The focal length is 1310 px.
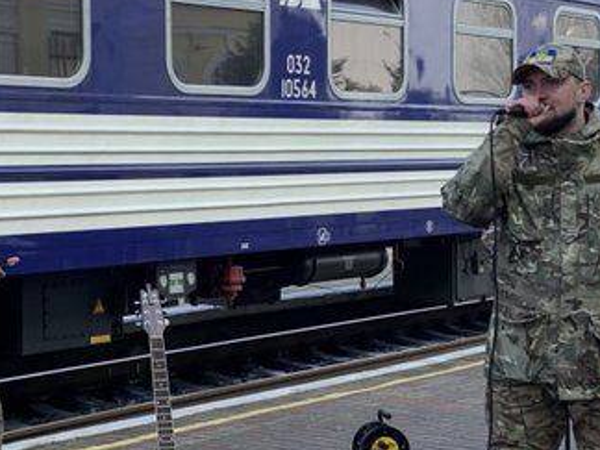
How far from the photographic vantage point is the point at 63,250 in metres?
6.97

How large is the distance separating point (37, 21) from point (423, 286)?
514cm

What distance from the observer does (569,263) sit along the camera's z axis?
4024 mm

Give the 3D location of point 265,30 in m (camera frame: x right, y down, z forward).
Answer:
(-0.22, -1.21, 8.24)

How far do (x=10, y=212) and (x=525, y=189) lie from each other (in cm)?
335

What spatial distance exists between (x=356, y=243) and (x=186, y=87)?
2.10 metres

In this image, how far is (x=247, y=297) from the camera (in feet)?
30.2

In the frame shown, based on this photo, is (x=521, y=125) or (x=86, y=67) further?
(x=86, y=67)

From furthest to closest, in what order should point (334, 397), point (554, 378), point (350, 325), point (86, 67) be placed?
point (350, 325), point (334, 397), point (86, 67), point (554, 378)

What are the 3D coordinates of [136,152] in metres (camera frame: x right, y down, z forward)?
(-0.93, -0.41, 7.39)

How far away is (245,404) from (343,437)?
109 centimetres

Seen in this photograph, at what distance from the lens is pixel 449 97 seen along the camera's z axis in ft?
32.7

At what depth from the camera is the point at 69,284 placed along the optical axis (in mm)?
7556

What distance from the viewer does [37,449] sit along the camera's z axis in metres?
6.75

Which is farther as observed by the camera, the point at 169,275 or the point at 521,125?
the point at 169,275

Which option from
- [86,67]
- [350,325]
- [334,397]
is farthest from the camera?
[350,325]

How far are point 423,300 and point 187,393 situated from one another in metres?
3.34

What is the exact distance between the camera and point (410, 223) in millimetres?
9675

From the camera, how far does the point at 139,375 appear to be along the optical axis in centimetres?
889

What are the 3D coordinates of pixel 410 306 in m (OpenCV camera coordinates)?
(0.98, 0.74, 12.10)

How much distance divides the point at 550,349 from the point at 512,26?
268 inches

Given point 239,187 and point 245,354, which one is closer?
point 239,187

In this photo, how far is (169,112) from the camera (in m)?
7.60
